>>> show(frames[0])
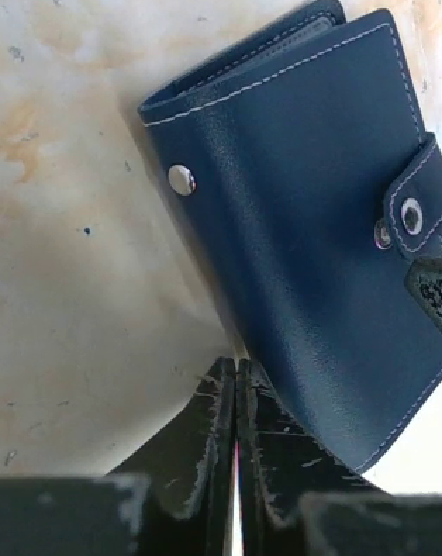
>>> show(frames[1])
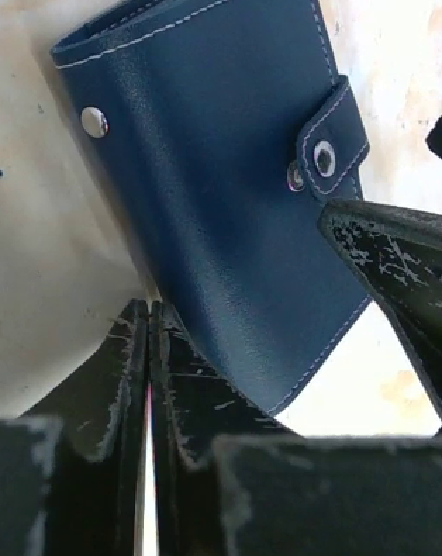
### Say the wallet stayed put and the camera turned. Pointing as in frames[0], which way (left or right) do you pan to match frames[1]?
right

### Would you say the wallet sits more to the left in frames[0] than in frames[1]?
no

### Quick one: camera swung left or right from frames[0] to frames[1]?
right

